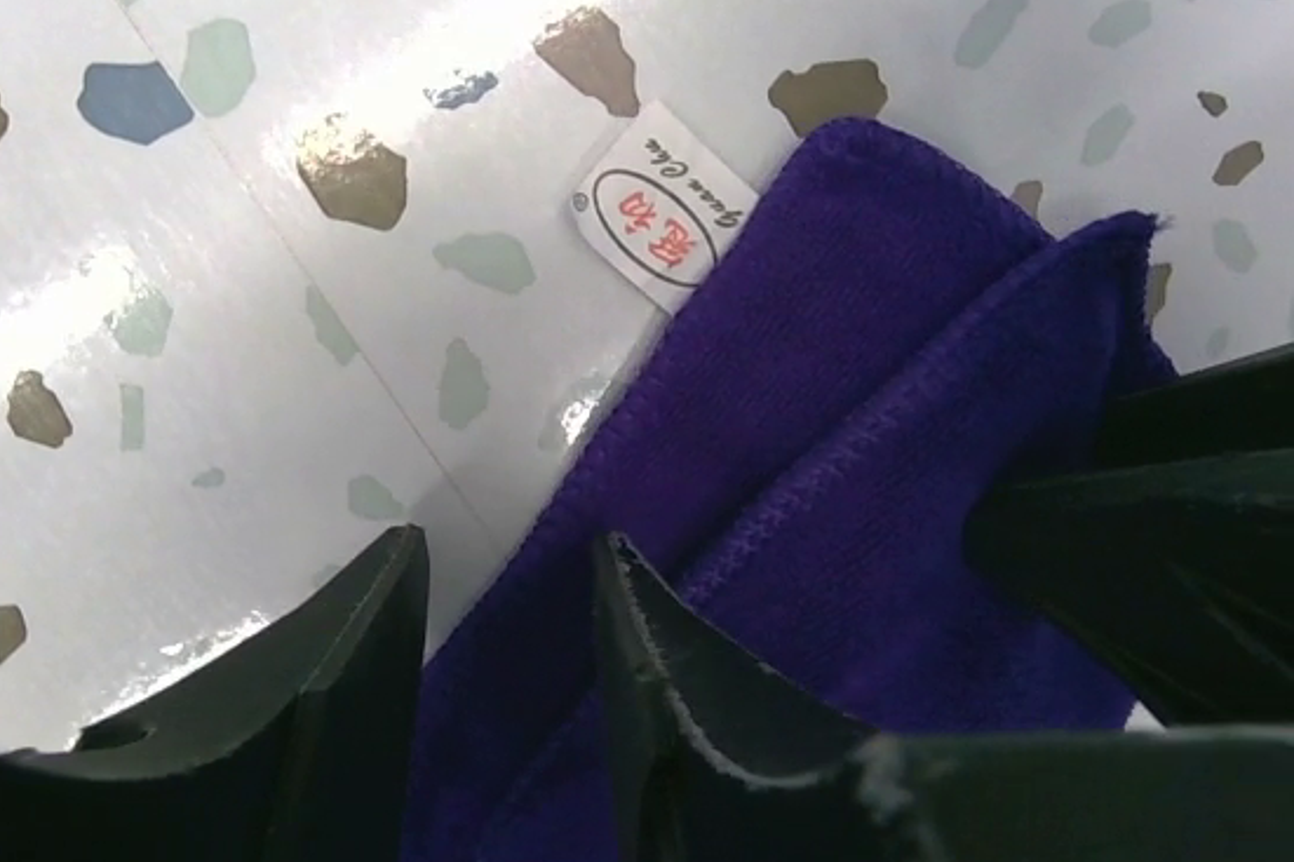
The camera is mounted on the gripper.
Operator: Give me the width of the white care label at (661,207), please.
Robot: 0.025 m
